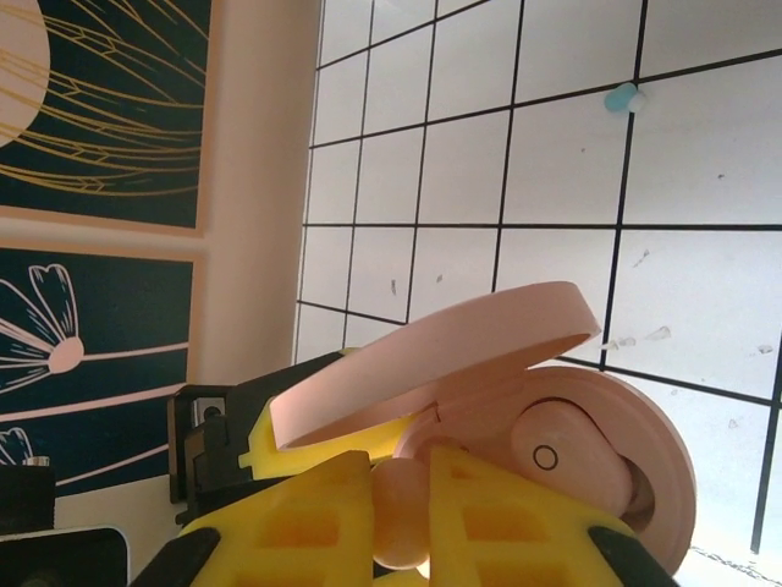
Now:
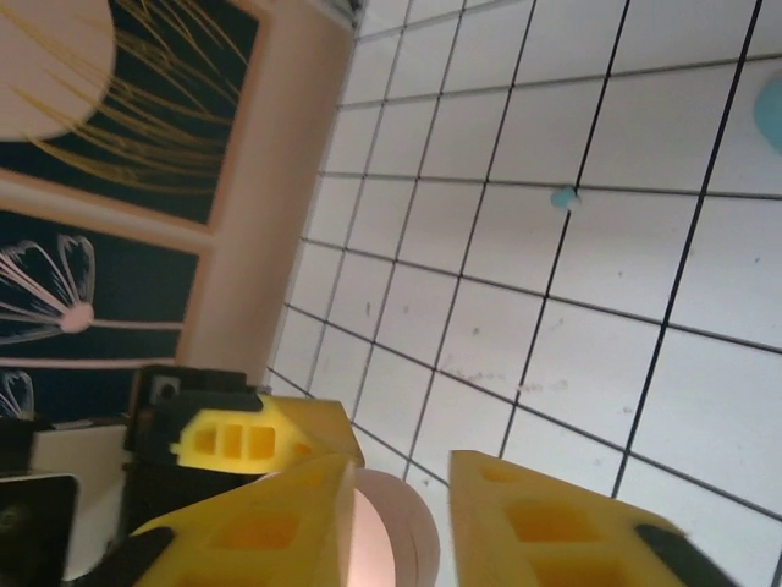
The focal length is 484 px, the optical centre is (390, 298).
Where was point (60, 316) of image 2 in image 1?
[45, 356]
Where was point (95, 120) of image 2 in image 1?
[43, 125]
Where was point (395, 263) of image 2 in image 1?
[416, 227]
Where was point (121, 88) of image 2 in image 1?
[66, 84]
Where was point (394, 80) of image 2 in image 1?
[375, 23]
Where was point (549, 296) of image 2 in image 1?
[623, 226]
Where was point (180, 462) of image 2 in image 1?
moved
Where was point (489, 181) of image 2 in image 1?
[516, 105]
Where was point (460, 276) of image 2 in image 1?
[500, 226]
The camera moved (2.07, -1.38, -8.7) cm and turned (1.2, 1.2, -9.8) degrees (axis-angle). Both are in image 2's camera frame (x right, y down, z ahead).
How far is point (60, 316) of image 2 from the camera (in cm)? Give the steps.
Same point in image 1: (45, 356)
Lens distortion: small
Corrected for the turn = (45, 356) rotated by (-1.2, -1.2, 9.8) degrees = (23, 306)
Parallax in x = 23 − 60 = -37 px
Pixels from centre = 23 − 390 = -367 px
Depth = (focal length × move right − pixels from centre × move ahead) ÷ parallax = (484 × 2.07 − (-367) × (-8.7)) ÷ (-37) = (1001.88 − 3192.9) ÷ (-37) = -2191.02 ÷ (-37) = 59.2 cm
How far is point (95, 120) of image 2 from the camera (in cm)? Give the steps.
Same point in image 1: (43, 125)
Lens distortion: small
Corrected for the turn = (43, 125) rotated by (-1.2, -1.2, 9.8) degrees = (65, 76)
Parallax in y = 76 − 120 = -44 px
Pixels from centre = 76 − 298 = -222 px
Depth = (focal length × move down − pixels from centre × move ahead) ÷ parallax = (484 × (-1.38) − (-222) × (-8.7)) ÷ (-44) = (-667.92 − 1931.4) ÷ (-44) = -2599.32 ÷ (-44) = 59.1 cm
